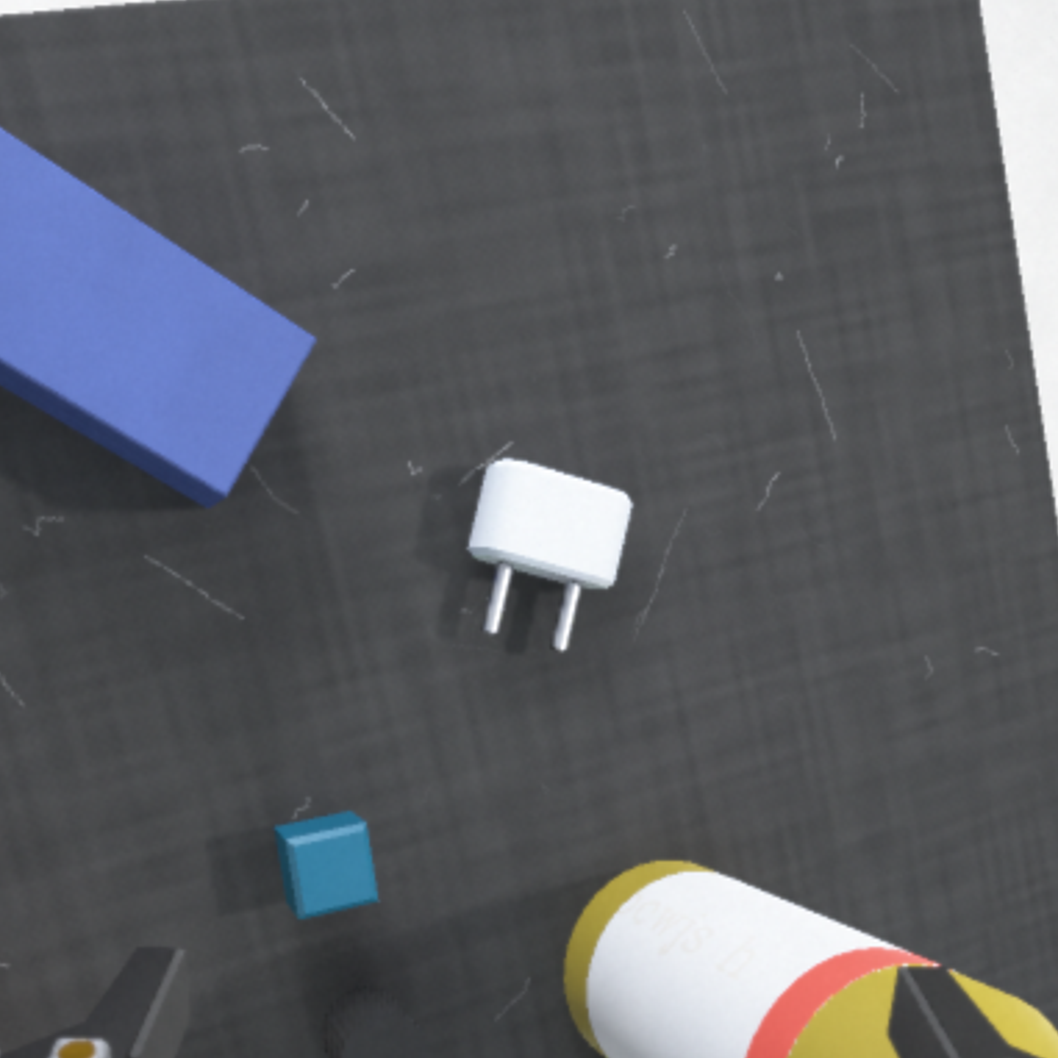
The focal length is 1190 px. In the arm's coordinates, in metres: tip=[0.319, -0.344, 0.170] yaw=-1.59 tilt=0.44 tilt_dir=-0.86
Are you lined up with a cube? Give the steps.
Cube: at (326, 865)
Going straight down, the gripper lands at: (365, 848)
Gap right in the image ≈ -0.009 m
Gap up in the image ≈ -0.004 m
Image right, in the arm's axes = (cos(yaw), sin(yaw)) = (cos(-1.59), sin(-1.59)) = (-0.019, -1.000)
Image up, in the arm's axes = (-sin(yaw), cos(yaw)) = (1.000, -0.019)
Move = gap right × image right + gap up × image up = -0.009 × (-0.019, -1.000) + (-0.004) × (1.000, -0.019) = (-0.004, 0.009) m
Target = tip + move = (0.319, -0.344) + (-0.004, 0.009) = (0.315, -0.335) m
Distance to move = √((-0.004)² + 0.009²) = 0.010 m
Lined up (within 0.02 m)? 0.010 < 0.02, so yes
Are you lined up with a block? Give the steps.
Block: at (90, 315)
Going straight down, the gripper lands at: (365, 848)
Gap right in the image ≈ -0.062 m
Gap up in the image ≈ 0.113 m
Image right, in the arm's axes = (cos(yaw), sin(yaw)) = (cos(-1.59), sin(-1.59)) = (-0.019, -1.000)
Image up, in the arm's axes = (-sin(yaw), cos(yaw)) = (1.000, -0.019)
Move = gap right × image right + gap up × image up = -0.062 × (-0.019, -1.000) + 0.113 × (1.000, -0.019) = (0.114, 0.060) m
Target = tip + move = (0.319, -0.344) + (0.114, 0.060) = (0.433, -0.284) m
Distance to move = √(0.114² + 0.060²) = 0.129 m
Lined up (within 0.02 m)? 0.129 ≥ 0.02, so no
